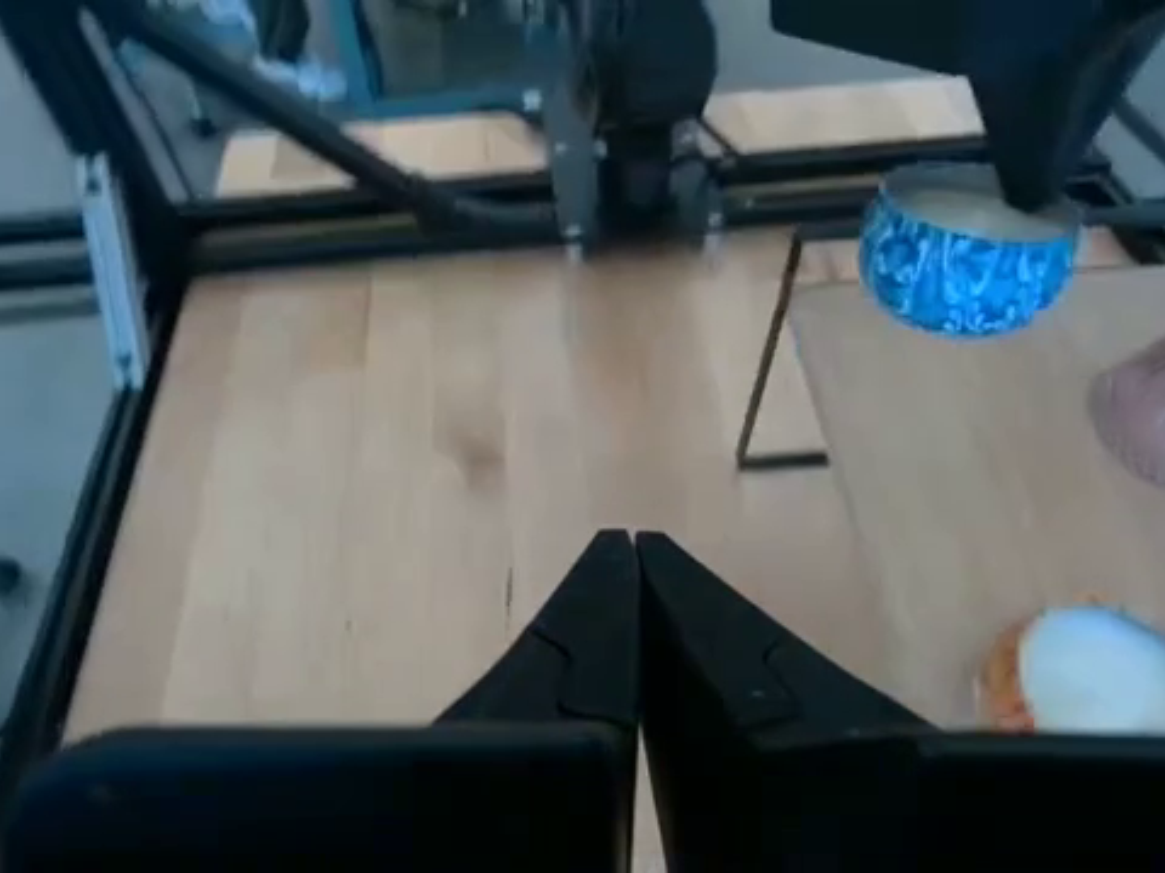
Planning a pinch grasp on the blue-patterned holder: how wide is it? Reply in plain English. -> Around 5.8 cm across.
